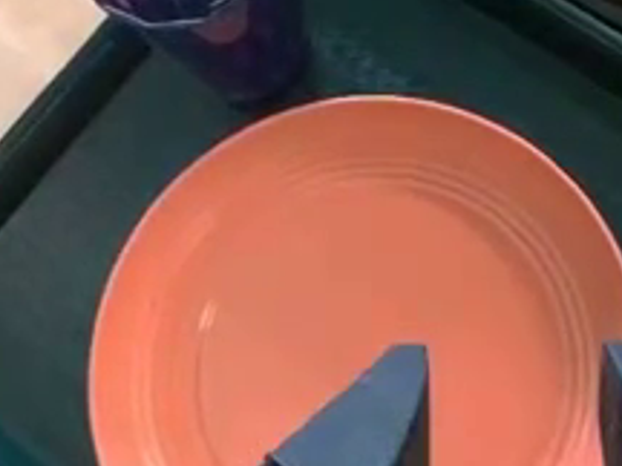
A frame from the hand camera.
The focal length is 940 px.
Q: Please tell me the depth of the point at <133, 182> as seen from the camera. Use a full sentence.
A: Looking through the camera, the point at <133, 182> is about 0.499 m away.
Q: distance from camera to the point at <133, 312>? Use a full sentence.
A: The point at <133, 312> appears at a camera distance of 0.452 m.
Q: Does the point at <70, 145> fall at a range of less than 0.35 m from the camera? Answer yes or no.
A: no
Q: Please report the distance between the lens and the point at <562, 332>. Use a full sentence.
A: The camera is separated from the point at <562, 332> by 0.423 m.
